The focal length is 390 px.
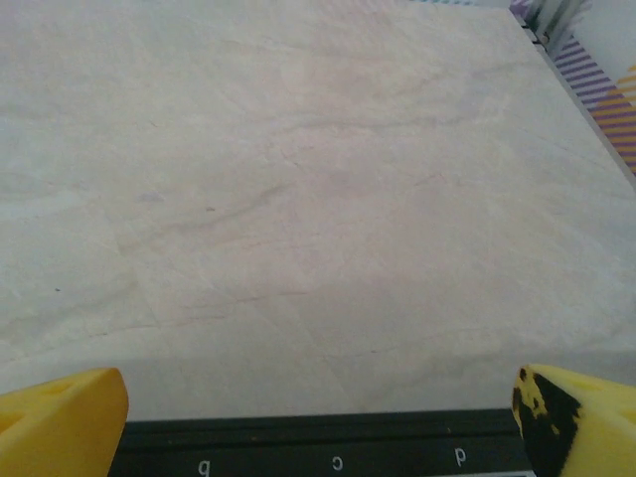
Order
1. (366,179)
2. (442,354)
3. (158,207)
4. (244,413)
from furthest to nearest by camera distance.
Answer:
(366,179) → (158,207) → (442,354) → (244,413)

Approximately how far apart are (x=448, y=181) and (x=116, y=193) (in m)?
0.20

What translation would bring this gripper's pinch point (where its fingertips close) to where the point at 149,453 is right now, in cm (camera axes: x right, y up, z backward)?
(-6.0, -4.2, -4.6)

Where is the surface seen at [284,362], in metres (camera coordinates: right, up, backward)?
(-0.013, -0.054, -0.173)

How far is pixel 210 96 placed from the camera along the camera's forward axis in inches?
10.53

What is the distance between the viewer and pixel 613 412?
0.07 meters

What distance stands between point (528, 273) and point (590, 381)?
0.483 ft

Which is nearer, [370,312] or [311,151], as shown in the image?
[370,312]

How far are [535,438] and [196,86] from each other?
0.897ft

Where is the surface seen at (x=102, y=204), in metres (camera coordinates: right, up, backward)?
(-0.113, 0.019, -0.209)

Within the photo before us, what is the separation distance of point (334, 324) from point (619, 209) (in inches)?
8.16

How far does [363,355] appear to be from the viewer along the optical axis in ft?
0.59

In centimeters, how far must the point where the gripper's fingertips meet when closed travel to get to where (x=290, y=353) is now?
8.5

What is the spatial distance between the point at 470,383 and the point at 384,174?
12.9 centimetres

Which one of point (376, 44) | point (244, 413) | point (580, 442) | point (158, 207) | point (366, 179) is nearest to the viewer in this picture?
point (580, 442)

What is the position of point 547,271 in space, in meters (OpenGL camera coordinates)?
(0.130, -0.018, -0.216)

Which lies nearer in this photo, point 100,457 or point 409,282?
point 100,457

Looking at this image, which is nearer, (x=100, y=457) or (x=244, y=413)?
(x=100, y=457)

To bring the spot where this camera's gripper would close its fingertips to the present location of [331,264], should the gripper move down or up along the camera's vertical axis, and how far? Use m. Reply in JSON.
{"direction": "up", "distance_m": 0.022}

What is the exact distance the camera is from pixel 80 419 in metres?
0.08

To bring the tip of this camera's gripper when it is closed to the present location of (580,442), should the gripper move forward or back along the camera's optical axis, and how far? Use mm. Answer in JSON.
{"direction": "back", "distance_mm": 22}

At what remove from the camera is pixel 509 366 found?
0.18 meters

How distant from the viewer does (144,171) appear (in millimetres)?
225

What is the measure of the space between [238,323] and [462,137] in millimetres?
200

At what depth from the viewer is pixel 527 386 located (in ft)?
0.29

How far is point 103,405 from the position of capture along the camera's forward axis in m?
0.09

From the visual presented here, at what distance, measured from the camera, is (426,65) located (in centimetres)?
31.9
